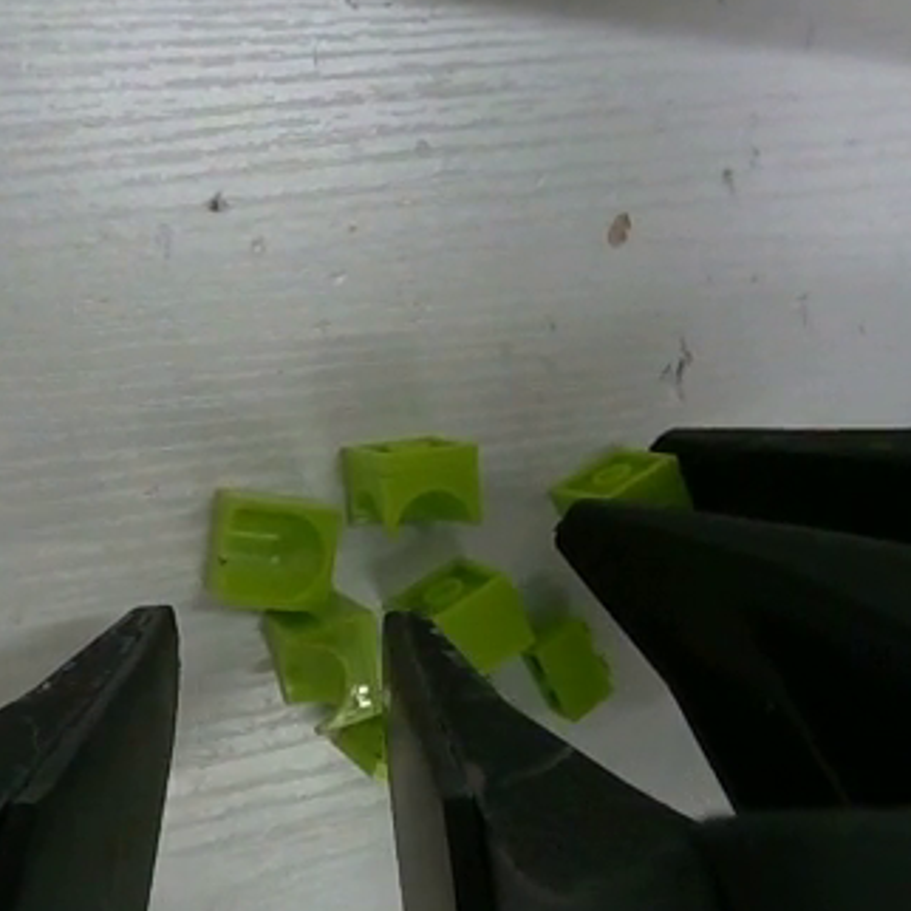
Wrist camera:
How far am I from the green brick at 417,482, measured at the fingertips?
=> 1.2 inches
